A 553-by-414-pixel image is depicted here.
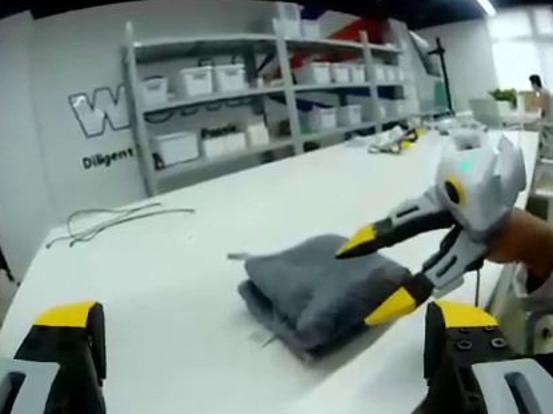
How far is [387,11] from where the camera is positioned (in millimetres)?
4298

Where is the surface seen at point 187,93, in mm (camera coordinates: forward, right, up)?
(2345, -814, 1028)

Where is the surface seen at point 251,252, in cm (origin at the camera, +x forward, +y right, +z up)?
(55.9, -5.0, -9.1)

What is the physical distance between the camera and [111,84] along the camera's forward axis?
2.518m

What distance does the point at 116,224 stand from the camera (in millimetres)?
862

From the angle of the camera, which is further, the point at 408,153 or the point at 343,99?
the point at 343,99

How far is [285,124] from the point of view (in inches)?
156.24

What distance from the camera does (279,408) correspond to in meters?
0.220

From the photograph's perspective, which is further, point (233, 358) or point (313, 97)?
point (313, 97)

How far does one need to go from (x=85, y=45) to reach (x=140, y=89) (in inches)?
42.06

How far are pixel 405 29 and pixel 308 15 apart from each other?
2578mm

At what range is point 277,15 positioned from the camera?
2941 mm

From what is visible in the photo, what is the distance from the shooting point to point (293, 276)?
0.345 metres

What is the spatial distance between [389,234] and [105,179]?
10.319 feet

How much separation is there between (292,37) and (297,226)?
3.191 m

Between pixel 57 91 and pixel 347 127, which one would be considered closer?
pixel 57 91

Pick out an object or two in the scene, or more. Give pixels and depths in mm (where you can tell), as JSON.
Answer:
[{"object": "grey towel", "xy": [319, 290], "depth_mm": 320}, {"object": "white worktop", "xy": [165, 264], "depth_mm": 550}, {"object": "loose cable", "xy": [113, 221]}]

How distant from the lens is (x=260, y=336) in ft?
1.071
